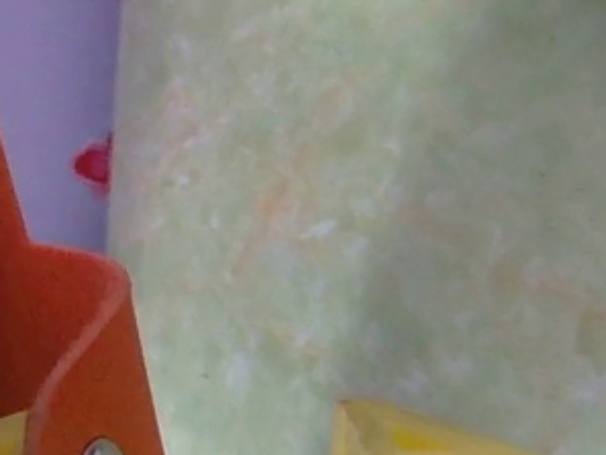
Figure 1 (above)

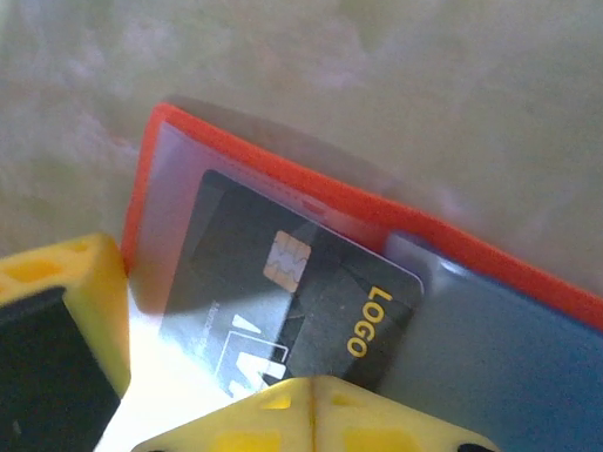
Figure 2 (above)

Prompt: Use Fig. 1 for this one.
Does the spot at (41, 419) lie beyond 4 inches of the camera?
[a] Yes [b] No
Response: [b] No

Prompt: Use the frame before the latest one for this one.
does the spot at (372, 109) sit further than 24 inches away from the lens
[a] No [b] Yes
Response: [a] No

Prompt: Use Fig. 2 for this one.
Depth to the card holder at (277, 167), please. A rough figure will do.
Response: 4 inches

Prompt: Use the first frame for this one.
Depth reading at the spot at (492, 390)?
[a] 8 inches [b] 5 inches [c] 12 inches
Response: [c] 12 inches

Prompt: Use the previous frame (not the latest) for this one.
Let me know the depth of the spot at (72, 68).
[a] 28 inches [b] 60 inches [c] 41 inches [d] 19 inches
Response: [a] 28 inches

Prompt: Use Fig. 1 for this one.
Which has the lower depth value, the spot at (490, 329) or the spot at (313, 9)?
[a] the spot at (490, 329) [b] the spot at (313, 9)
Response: [a] the spot at (490, 329)

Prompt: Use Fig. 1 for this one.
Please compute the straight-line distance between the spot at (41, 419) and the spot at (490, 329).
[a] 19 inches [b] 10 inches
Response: [b] 10 inches

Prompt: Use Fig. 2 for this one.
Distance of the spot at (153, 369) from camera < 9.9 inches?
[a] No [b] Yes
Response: [b] Yes

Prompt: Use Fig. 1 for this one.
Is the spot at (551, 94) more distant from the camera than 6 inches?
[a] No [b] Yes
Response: [b] Yes

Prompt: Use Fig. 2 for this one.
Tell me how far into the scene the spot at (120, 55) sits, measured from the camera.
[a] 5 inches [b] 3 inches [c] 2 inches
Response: [a] 5 inches

